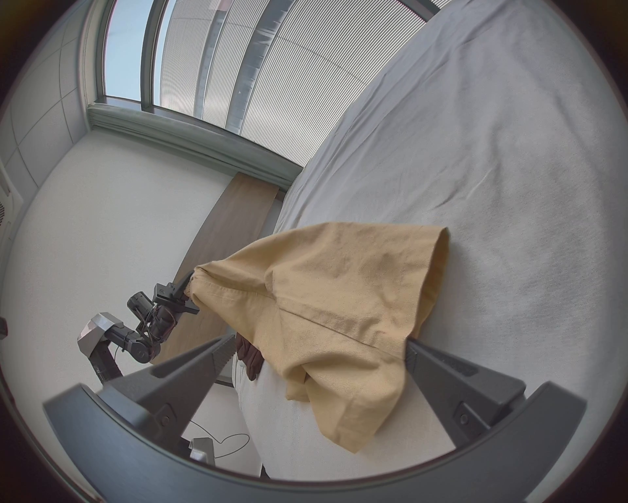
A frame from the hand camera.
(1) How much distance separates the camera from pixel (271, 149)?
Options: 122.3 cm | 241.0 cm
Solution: 122.3 cm
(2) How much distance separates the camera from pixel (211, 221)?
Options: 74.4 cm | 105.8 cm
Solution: 105.8 cm
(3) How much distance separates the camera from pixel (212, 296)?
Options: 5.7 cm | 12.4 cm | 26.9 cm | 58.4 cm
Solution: 26.9 cm
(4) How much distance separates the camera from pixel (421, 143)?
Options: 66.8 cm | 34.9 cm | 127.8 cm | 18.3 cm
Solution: 18.3 cm
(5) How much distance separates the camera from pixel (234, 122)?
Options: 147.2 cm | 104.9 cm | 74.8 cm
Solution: 104.9 cm
